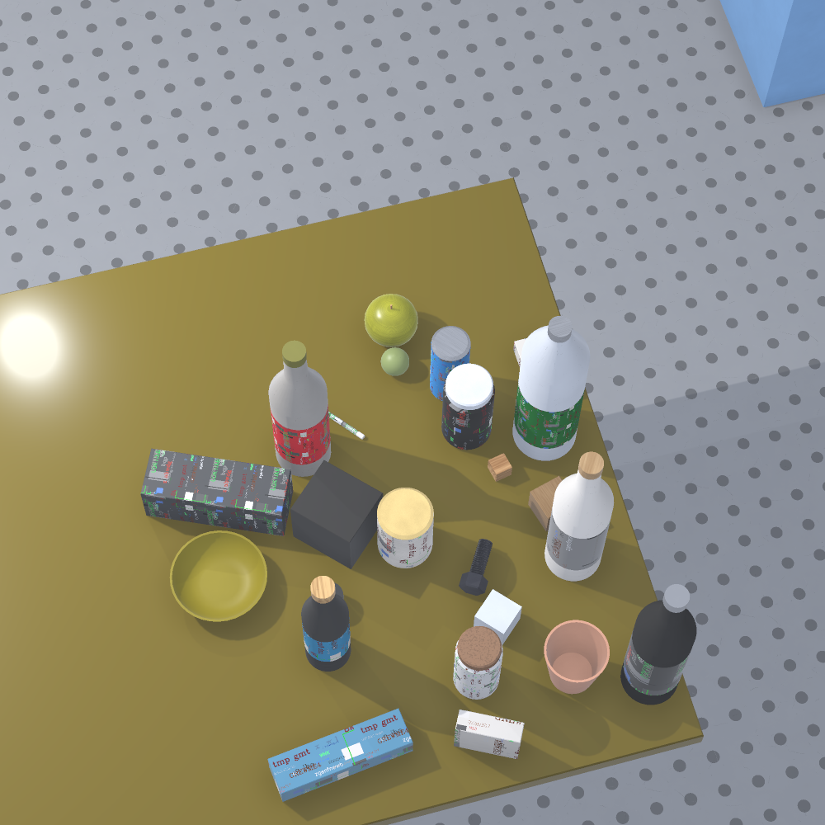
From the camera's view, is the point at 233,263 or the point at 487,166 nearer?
the point at 233,263

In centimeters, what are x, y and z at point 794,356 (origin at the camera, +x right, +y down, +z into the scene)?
(66.4, -9.7, 367.3)

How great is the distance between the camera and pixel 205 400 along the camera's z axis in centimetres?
293.7

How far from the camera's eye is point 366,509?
9.070 ft

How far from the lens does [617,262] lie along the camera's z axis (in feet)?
12.308

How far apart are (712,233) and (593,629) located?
1.264 metres

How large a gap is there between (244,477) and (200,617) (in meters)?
0.195

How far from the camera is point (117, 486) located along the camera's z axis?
9.449ft

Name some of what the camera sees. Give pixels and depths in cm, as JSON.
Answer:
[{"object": "bowl", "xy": [218, 576], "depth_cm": 282.0}]

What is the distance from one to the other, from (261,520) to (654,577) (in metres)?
0.918

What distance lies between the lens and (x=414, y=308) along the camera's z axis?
2.948 metres

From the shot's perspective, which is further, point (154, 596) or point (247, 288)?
point (247, 288)

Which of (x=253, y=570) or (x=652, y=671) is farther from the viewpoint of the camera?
(x=253, y=570)

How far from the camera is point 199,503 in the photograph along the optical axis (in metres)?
2.792

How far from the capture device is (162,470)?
9.217 ft

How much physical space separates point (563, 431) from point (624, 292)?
0.947 m

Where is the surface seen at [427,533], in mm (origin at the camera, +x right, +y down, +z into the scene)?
(20, 158, 2753)

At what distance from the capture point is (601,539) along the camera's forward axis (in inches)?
107.28
